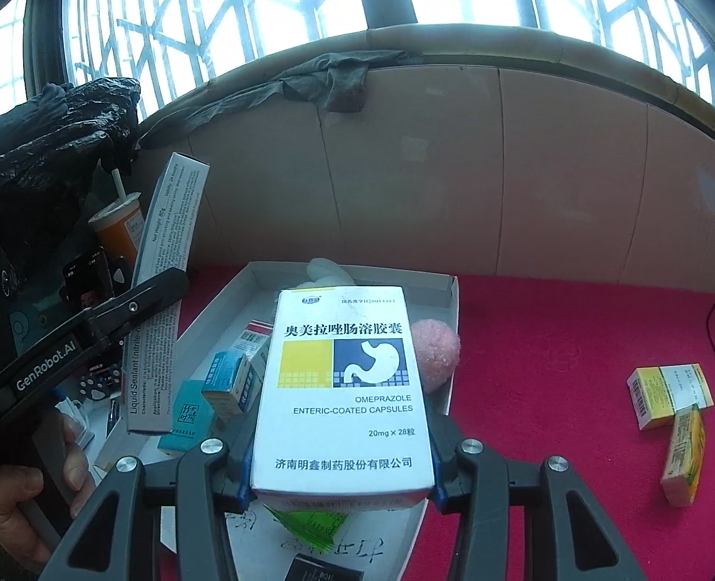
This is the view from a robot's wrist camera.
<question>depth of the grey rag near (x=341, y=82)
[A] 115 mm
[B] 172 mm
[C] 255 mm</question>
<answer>[C] 255 mm</answer>
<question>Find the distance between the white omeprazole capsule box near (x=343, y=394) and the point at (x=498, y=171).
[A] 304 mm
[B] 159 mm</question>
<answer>[A] 304 mm</answer>
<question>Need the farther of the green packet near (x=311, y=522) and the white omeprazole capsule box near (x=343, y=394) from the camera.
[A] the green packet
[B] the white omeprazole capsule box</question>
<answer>[A] the green packet</answer>
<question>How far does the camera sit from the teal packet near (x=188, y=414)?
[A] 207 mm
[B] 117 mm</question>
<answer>[A] 207 mm</answer>
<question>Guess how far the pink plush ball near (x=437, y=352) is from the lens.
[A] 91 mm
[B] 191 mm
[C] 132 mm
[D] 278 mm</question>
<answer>[B] 191 mm</answer>
